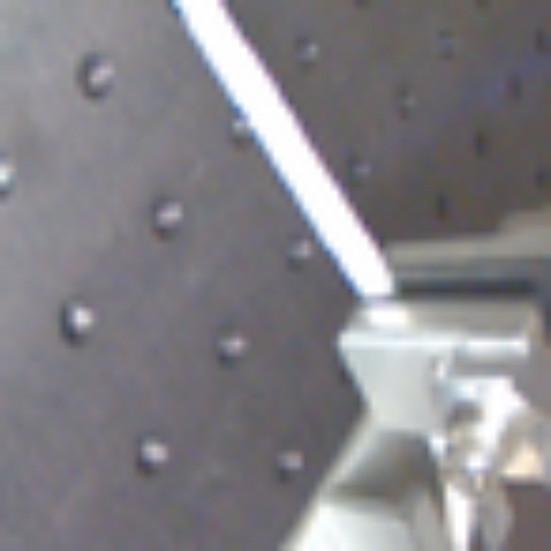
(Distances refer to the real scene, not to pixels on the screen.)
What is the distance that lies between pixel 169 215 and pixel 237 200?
1.7 centimetres

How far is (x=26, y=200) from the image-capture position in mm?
135

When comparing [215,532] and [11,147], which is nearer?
[11,147]

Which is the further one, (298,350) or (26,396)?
(298,350)

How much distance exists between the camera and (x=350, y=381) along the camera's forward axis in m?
0.185

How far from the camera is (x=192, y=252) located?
0.517 feet

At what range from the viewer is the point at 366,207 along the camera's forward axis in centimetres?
19.1

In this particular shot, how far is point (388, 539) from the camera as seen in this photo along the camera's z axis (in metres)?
0.162

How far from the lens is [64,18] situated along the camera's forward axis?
14.1 cm

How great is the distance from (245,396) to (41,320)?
0.154 feet

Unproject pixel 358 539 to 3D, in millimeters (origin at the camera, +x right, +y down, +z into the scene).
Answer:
(19, 44, 171)

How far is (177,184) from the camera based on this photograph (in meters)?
0.156

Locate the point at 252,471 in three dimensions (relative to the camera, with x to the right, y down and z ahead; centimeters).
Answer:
(-0.5, 3.1, 16.5)

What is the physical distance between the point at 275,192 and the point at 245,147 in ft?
0.034

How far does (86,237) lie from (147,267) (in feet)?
0.045

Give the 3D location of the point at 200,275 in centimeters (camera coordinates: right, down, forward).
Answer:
(-1.5, 0.0, 15.8)

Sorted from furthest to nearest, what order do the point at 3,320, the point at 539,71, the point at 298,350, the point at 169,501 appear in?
the point at 539,71 → the point at 298,350 → the point at 169,501 → the point at 3,320

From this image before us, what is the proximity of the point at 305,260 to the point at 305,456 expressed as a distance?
0.108ft

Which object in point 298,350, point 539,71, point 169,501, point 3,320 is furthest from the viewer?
point 539,71

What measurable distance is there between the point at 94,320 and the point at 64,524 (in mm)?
29

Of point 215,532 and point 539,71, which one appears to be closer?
point 215,532

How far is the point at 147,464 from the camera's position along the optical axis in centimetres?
15.1

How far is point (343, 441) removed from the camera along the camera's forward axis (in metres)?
0.183
